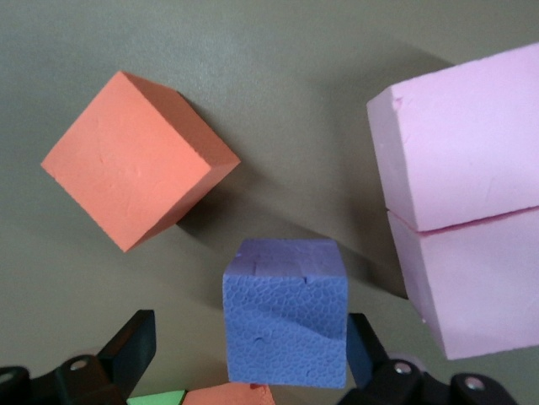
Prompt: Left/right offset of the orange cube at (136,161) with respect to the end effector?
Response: 5.2 centimeters left

